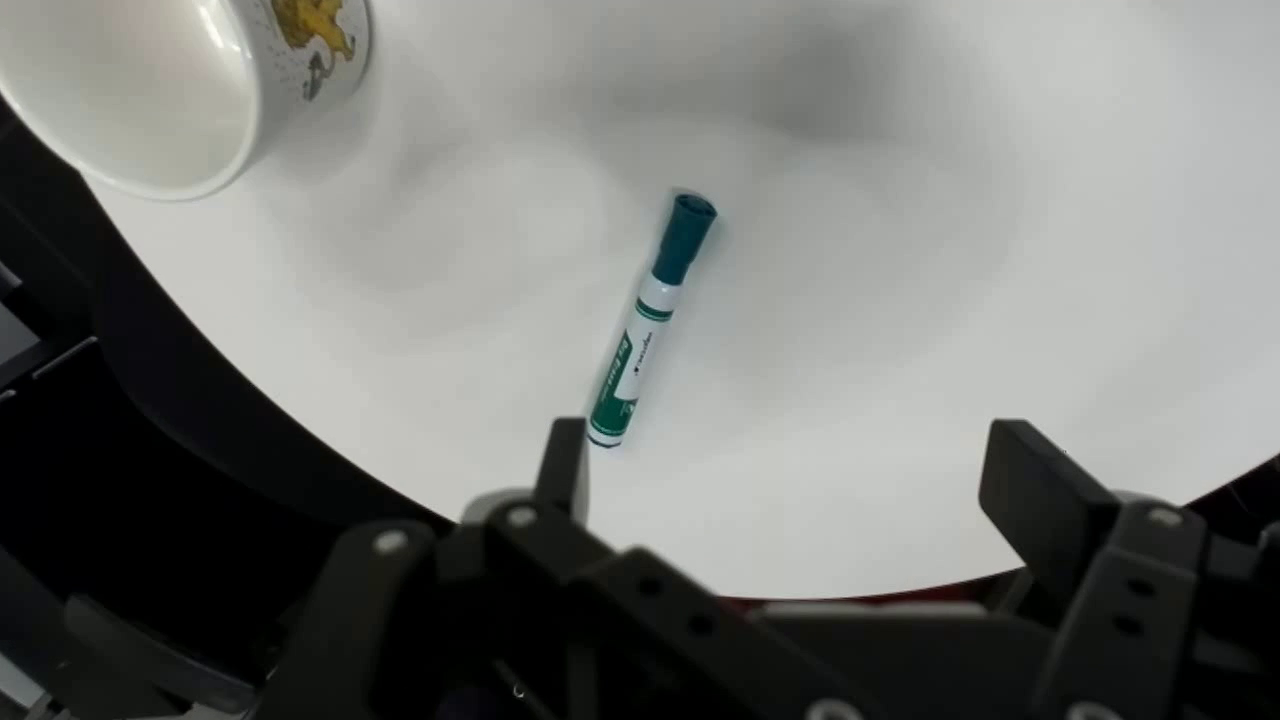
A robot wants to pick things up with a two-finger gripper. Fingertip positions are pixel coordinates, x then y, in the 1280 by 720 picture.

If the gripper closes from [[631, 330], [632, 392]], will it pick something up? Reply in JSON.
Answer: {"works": false, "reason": "too_narrow"}

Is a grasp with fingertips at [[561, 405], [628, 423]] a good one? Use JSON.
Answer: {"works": false, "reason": "off_balance"}

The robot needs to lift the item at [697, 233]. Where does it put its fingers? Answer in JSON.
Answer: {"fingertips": [[605, 316], [686, 348]]}

